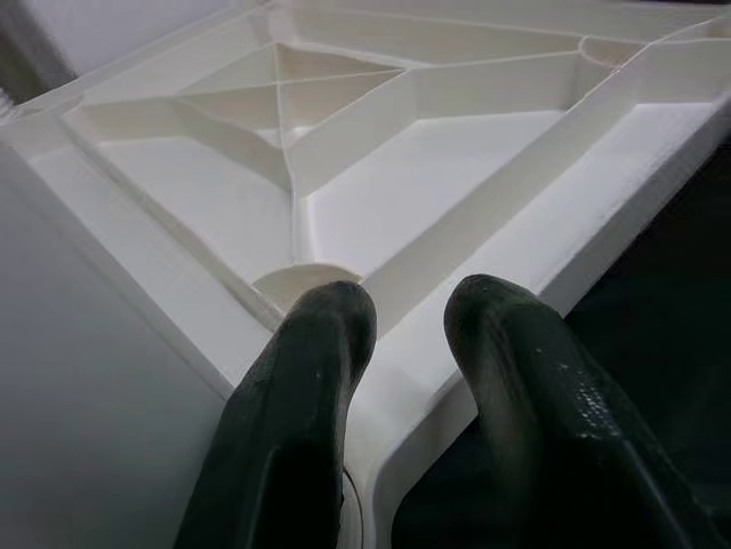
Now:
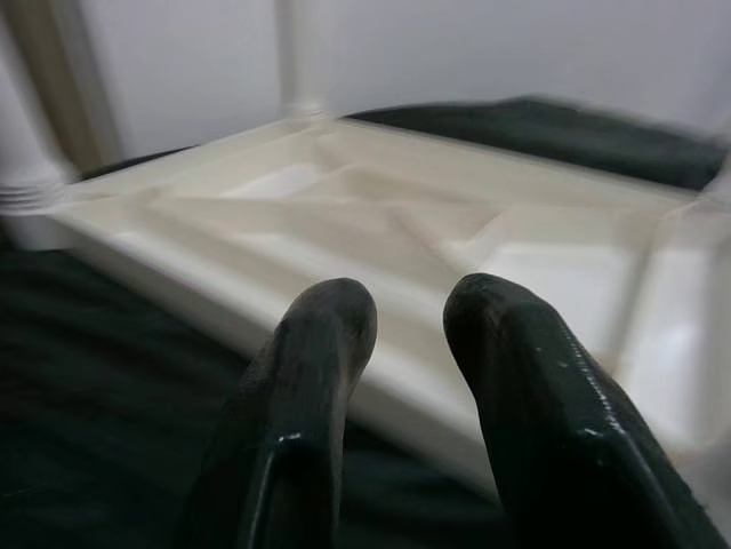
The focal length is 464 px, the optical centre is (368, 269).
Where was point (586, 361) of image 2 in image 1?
on the gripper
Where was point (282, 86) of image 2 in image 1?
out of view
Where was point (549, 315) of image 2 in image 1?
on the gripper
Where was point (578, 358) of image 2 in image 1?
on the gripper
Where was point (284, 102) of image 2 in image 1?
out of view
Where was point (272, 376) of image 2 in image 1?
on the gripper
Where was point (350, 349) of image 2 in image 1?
on the gripper
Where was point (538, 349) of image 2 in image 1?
on the gripper
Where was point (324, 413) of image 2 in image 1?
on the gripper
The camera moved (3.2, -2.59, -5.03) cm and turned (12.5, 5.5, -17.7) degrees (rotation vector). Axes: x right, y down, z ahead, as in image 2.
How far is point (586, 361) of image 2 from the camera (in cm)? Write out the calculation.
In image 1: it moves with the camera, so can't triangulate
Estimated depth ≈ 6.4 cm
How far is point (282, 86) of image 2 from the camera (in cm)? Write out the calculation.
In image 1: out of view, so can't triangulate
Estimated depth ≈ 57.2 cm
